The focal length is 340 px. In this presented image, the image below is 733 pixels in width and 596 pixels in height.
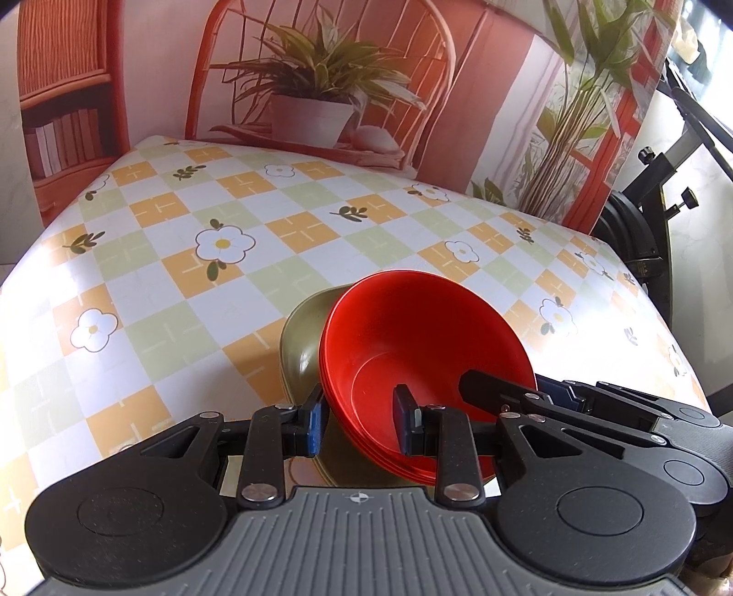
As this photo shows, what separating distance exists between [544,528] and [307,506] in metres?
0.044

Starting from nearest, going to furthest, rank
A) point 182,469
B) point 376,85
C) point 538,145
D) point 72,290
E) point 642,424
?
point 182,469
point 642,424
point 72,290
point 376,85
point 538,145

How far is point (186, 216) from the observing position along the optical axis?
31.3 cm

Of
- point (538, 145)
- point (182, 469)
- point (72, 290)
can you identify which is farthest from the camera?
point (538, 145)

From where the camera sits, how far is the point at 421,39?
1.346ft

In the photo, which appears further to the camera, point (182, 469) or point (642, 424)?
point (642, 424)

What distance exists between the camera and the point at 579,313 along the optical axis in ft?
1.222

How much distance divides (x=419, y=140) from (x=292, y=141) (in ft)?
0.760

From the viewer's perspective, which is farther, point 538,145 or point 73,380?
point 538,145

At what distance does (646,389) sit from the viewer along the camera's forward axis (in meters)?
0.311

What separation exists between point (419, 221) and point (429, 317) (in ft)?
0.812

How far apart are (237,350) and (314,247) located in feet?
0.453

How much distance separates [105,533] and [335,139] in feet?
1.990

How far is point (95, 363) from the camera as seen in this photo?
187mm

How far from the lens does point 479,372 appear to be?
163mm

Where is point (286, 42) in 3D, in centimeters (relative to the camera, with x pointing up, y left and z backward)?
(40.0, 10.9, -38.9)

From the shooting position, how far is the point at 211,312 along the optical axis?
9.66 inches

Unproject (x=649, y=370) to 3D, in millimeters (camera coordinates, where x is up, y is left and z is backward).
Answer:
(-83, -397, -338)

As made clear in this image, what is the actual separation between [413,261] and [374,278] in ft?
0.611

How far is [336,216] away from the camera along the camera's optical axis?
373 millimetres

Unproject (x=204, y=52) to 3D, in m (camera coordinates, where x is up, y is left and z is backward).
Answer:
(0.387, 0.234, -0.366)

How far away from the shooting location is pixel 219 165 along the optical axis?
0.399 meters

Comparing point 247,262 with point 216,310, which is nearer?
point 216,310
